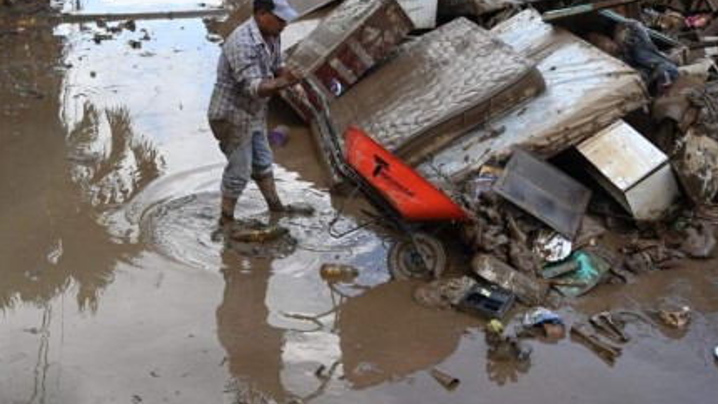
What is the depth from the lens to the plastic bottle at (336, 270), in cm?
560.5
